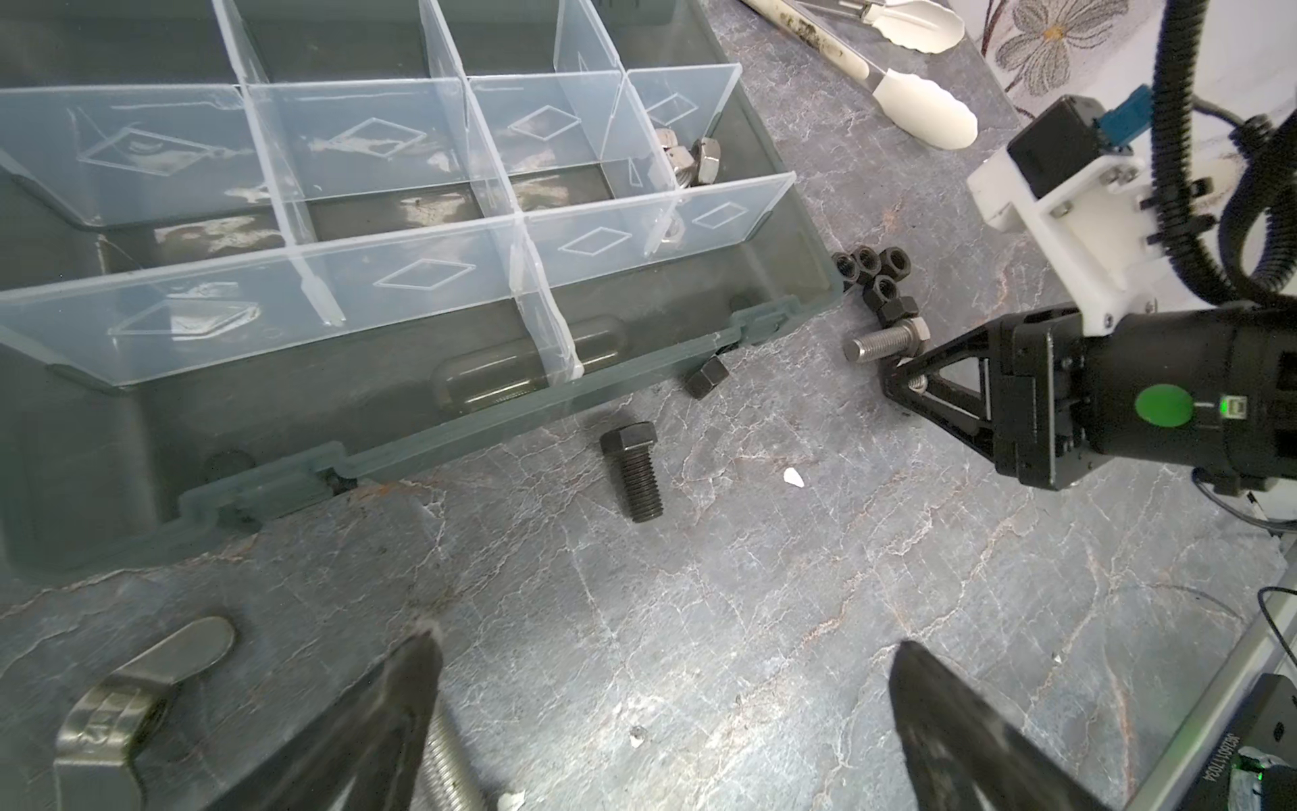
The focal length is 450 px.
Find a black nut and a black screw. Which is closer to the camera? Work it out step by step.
Black nut: at (705, 376), depth ≈ 22.2 cm
Black screw: at (631, 470), depth ≈ 20.0 cm
Comparison: 20.0 < 22.2
Answer: black screw
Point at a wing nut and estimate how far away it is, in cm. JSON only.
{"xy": [140, 701], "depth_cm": 13.4}
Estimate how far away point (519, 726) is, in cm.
17.3
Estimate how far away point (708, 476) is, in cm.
22.9
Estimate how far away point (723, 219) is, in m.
0.241
